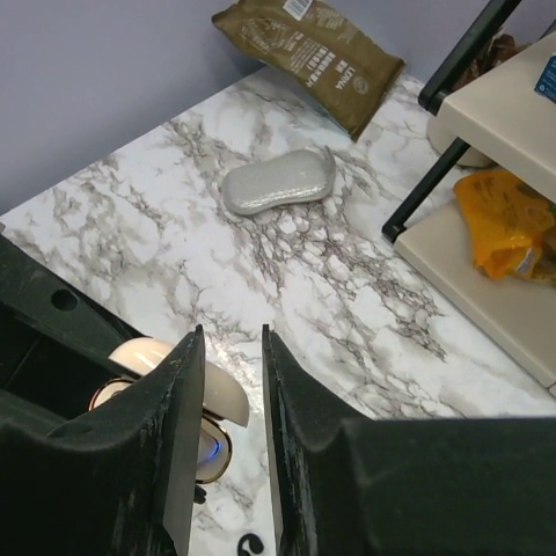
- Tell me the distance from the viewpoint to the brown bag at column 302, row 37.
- 67.4 cm
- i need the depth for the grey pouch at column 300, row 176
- 63.3 cm
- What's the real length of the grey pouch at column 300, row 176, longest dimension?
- 16.2 cm
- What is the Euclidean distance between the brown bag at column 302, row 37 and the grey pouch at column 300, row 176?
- 22.2 cm
